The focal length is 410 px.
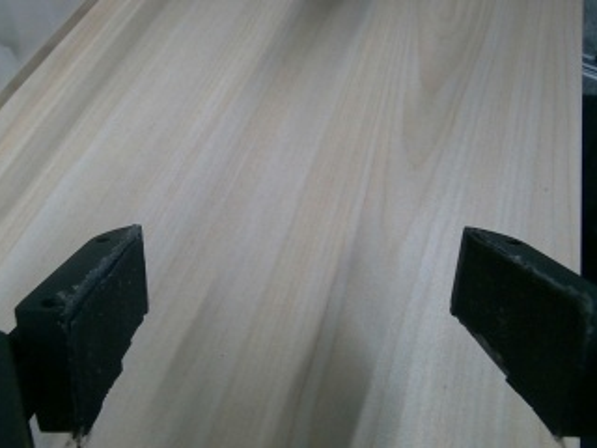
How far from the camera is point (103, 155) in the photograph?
0.478 ft

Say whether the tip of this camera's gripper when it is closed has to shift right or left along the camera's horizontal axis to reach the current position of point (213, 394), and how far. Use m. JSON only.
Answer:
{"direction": "left", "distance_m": 0.025}

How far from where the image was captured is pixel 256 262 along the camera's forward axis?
138 millimetres

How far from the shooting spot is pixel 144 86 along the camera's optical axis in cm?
16.2

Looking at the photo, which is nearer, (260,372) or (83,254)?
(83,254)

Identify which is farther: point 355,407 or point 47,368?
point 355,407

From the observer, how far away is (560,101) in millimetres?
194

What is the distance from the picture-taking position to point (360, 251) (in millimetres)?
146

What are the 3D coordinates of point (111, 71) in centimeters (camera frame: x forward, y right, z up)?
(16.3, -7.9, 6.4)

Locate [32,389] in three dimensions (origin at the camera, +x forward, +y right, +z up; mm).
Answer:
(60, -42, -26)

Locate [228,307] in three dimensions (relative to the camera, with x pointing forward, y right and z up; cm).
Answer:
(13.0, -2.3, -2.7)

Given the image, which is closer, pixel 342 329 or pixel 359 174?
pixel 342 329

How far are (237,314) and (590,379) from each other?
0.09 m

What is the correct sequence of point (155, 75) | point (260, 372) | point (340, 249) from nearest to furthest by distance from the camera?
point (260, 372) → point (340, 249) → point (155, 75)

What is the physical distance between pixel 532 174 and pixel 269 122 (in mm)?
110

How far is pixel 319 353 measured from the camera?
0.420ft

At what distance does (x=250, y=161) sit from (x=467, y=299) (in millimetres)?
92

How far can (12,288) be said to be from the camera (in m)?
0.12

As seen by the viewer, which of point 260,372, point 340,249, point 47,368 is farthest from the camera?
point 340,249

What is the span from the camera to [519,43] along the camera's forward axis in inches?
8.20

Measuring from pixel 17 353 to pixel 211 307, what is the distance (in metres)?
0.07

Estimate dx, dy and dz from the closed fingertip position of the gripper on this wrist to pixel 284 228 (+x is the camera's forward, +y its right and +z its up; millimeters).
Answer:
(31, -5, 6)

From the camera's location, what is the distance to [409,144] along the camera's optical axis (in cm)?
17.0

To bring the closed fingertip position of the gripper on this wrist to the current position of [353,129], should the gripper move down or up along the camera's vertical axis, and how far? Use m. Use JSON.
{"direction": "up", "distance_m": 0.046}

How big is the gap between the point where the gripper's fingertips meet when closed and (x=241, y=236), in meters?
0.03

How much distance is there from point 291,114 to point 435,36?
0.09m
